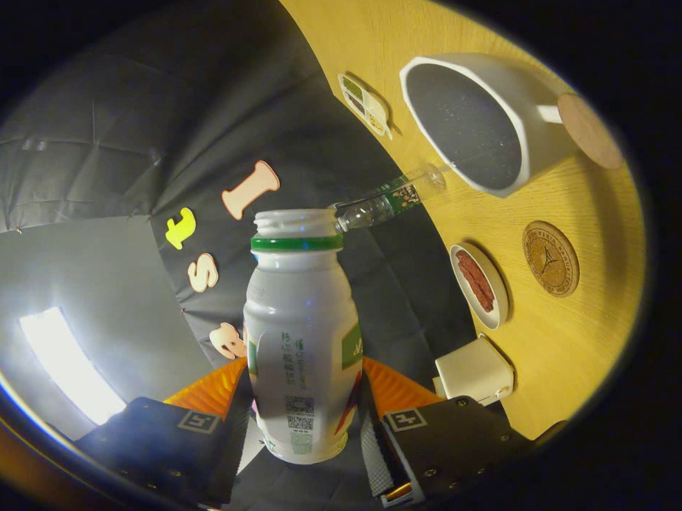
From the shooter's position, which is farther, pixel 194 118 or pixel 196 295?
pixel 196 295

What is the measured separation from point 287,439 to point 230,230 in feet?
3.136

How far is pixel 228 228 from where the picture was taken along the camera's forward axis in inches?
35.59

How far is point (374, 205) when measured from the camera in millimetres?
374

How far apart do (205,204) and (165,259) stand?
0.498 meters

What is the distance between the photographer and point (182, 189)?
0.893 meters

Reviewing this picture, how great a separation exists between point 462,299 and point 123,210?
1.678 m

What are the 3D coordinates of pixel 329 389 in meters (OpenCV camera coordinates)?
(-0.003, 0.064, 0.083)

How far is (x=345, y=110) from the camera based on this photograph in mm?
705

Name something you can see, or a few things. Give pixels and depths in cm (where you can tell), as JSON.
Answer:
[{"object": "round coaster", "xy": [551, 258]}, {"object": "white juice bottle", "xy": [300, 341], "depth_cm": 8.0}, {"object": "wooden table", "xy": [565, 341]}, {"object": "white cup", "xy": [472, 122]}]

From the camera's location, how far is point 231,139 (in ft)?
2.556

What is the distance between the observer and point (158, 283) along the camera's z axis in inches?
43.08

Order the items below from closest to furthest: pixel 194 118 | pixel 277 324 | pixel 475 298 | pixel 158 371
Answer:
pixel 277 324
pixel 475 298
pixel 194 118
pixel 158 371

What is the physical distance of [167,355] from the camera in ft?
3.382

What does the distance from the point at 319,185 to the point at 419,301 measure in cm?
56.4

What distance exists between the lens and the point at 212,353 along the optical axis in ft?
3.507

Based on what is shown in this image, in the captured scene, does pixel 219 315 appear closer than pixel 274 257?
No

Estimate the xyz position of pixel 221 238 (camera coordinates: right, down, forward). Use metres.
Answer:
(-0.516, -0.089, 0.922)
